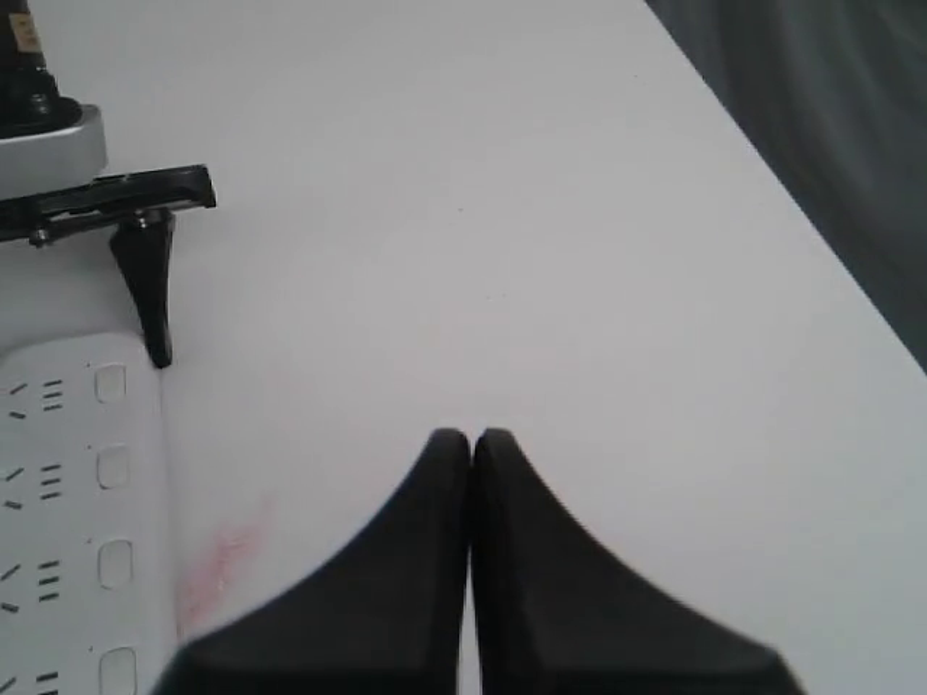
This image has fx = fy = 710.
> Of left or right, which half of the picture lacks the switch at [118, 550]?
right
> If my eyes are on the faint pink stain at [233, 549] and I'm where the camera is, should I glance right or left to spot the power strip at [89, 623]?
left
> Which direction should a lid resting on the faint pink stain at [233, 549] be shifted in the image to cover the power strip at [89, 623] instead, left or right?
left
